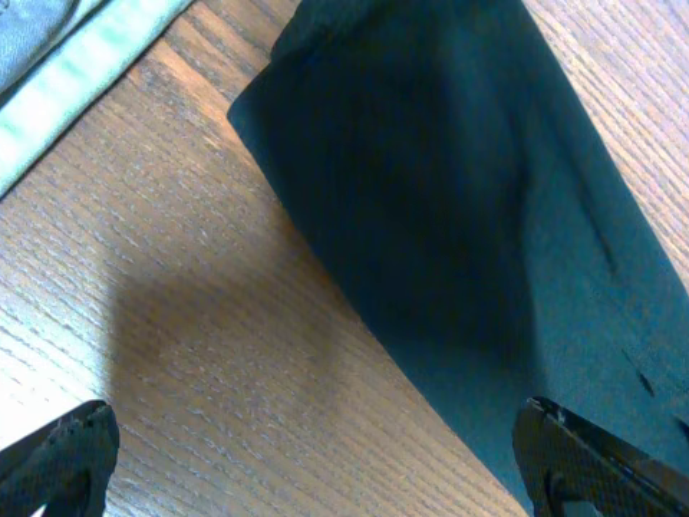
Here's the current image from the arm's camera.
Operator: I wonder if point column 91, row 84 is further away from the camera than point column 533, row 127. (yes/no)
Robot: no
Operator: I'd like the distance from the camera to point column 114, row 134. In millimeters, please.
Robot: That's 141 millimetres.
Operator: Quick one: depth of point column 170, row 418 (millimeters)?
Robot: About 139 millimetres from the camera.
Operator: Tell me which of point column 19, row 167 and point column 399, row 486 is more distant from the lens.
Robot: Farther: point column 399, row 486
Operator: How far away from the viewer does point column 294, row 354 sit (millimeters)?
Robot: Close to 155 millimetres.
